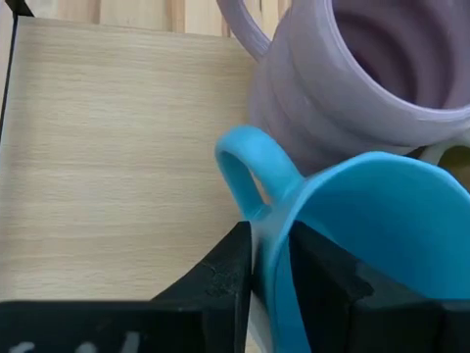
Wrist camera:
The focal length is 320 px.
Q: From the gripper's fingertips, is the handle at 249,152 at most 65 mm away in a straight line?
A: yes
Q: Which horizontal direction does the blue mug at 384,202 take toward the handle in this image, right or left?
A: left
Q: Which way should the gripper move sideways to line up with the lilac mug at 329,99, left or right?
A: right
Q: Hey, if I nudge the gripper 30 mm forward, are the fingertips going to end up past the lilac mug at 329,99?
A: yes
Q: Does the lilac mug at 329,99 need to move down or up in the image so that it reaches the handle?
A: down
